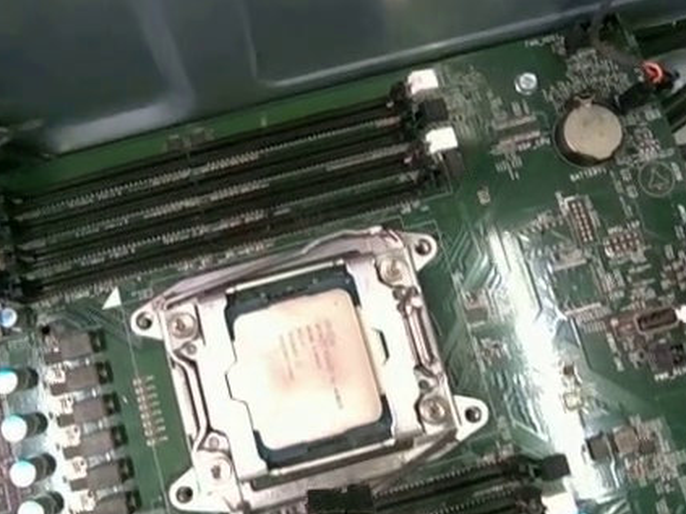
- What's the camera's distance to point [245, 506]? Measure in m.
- 0.196 m.
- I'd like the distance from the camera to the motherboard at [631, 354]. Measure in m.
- 0.214 m.
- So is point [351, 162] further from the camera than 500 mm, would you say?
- Nope.
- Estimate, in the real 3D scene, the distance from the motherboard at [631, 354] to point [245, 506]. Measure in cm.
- 13.3 cm.
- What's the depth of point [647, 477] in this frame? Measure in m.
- 0.207 m.
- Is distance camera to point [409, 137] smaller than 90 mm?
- Nope.
